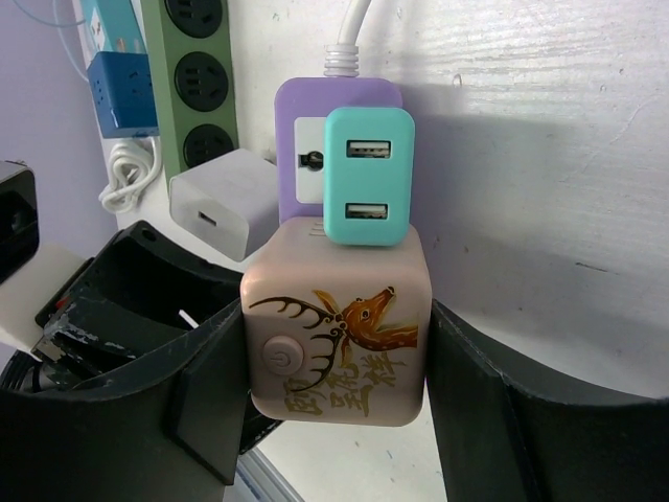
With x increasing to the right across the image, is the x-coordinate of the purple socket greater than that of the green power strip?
yes
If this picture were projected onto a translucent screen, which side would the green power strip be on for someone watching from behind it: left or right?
right
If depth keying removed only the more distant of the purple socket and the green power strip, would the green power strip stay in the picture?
no
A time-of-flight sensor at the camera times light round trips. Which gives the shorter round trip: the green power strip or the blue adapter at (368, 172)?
the blue adapter
